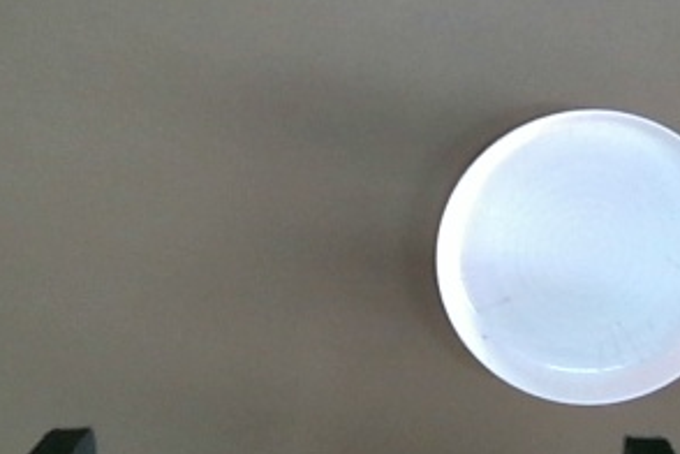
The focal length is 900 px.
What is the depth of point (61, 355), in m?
0.596
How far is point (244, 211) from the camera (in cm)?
57.1
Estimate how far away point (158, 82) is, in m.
0.561
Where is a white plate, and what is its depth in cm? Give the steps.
Pixel: (593, 237)
Edges: (590, 110), (590, 404)
Apparent size = 404 - 110 = 294 px
True size: about 18.7 cm
Depth = focal length * true size / apparent size = 900 * 18.7 / 294 = 57.2 cm
